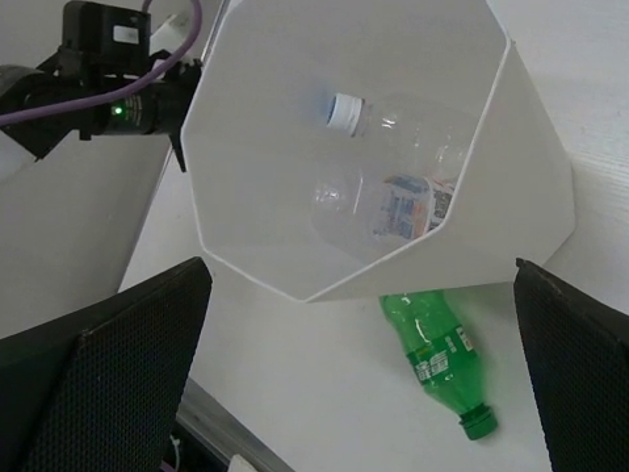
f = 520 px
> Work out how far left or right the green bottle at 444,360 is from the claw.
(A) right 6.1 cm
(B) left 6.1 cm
A
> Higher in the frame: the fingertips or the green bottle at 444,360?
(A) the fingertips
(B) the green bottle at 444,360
A
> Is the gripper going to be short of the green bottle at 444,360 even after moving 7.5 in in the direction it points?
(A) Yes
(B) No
B
